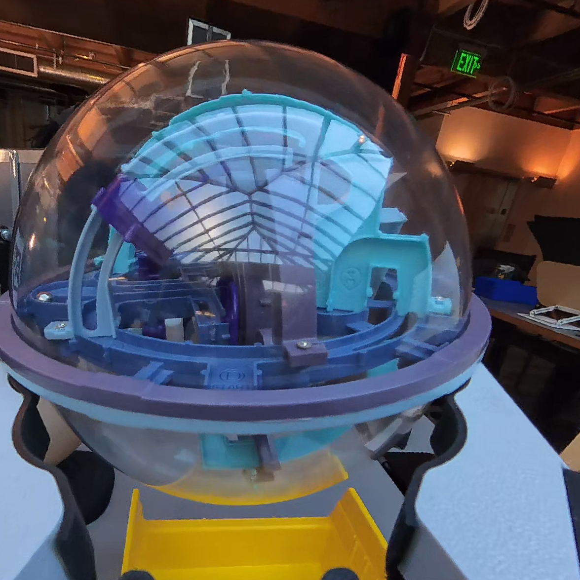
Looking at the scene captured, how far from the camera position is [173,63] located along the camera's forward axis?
117 mm

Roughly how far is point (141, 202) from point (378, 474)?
58.6 centimetres

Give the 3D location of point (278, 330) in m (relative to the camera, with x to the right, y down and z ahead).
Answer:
(-0.003, 0.010, 0.092)

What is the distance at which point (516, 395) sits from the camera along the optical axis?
304.1 cm

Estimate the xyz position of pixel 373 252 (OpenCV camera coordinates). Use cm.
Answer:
(2.0, -0.8, 10.4)

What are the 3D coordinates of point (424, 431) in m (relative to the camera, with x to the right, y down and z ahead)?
(0.248, 0.270, 0.735)

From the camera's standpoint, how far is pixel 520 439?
0.286 ft

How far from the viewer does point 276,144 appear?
0.352ft

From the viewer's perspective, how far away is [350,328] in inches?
3.85

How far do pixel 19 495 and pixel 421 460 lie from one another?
0.672 m

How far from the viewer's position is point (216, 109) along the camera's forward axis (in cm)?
11.0

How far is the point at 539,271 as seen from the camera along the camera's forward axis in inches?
82.60

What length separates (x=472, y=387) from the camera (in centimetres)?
10.4

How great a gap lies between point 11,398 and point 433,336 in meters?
0.106

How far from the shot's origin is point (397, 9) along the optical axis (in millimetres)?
5253
